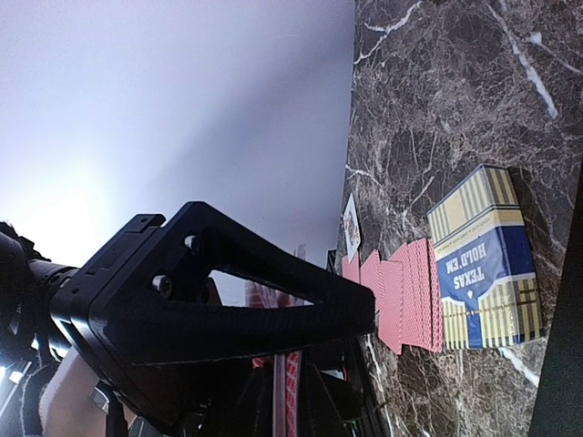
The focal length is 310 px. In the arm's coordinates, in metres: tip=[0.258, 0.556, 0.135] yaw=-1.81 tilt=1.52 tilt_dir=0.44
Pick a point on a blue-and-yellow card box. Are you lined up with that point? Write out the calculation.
Blue-and-yellow card box: at (490, 302)
Going straight down, the gripper lands at: (284, 377)
Error right in the image ≈ -0.017 m, ignoring height (the point only appears right of the landing spot because of the viewpoint)
Error up in the image ≈ 0.023 m
Image right, in the arm's axes = (cos(yaw), sin(yaw)) = (cos(-1.81), sin(-1.81)) = (-0.237, -0.972)
Image up, in the arm's axes = (-sin(yaw), cos(yaw)) = (0.972, -0.237)
Move = error right × image right + error up × image up = -0.017 × (-0.237, -0.972) + 0.023 × (0.972, -0.237) = (0.026, 0.011) m
Goal = tip + move = (0.258, 0.556) + (0.026, 0.011) = (0.284, 0.567) m
Distance to move = √(0.026² + 0.011²) = 0.028 m
Lined up (within 0.02 m)? 0.028 ≥ 0.02, so no
